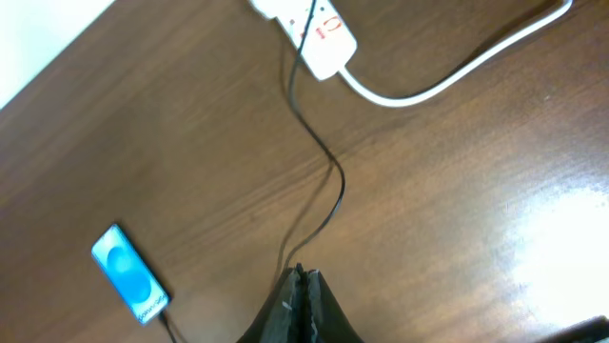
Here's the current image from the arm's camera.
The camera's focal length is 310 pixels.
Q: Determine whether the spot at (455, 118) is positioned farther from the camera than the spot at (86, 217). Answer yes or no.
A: No
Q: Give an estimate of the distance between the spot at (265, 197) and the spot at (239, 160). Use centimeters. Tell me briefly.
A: Around 6.7 cm, point to point.
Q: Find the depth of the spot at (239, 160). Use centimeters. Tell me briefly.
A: About 45.3 cm from the camera.
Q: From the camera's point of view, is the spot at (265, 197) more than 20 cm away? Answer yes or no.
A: Yes
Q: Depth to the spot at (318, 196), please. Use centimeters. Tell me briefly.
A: Roughly 42.7 cm.
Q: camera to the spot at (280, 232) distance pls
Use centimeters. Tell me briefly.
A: About 44.2 cm from the camera.
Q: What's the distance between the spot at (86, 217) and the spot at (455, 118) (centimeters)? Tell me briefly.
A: I'd say 59.8 cm.
